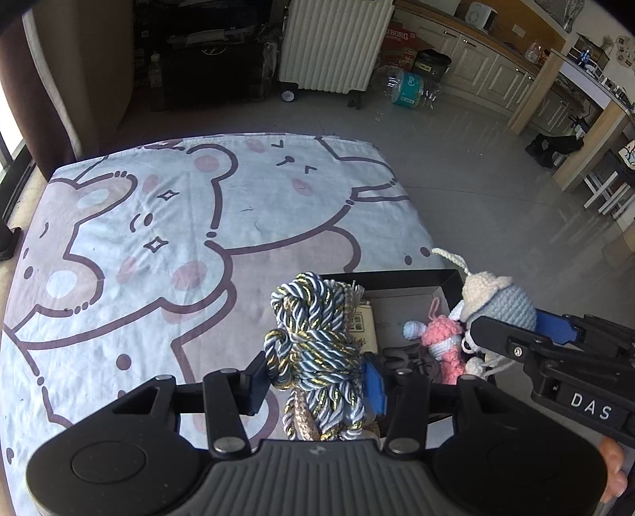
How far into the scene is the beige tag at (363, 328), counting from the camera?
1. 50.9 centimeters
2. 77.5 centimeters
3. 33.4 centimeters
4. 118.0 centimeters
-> 3.
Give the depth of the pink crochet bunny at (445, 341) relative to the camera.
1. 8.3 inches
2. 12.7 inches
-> 2.
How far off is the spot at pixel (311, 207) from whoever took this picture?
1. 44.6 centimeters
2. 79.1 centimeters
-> 1.
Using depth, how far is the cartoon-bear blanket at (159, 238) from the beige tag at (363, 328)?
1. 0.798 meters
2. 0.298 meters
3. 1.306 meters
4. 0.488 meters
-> 2.
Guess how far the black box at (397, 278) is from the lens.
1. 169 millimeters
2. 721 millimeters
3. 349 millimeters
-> 3.
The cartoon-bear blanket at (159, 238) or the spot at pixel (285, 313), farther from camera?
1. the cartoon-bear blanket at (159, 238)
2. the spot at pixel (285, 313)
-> 1.
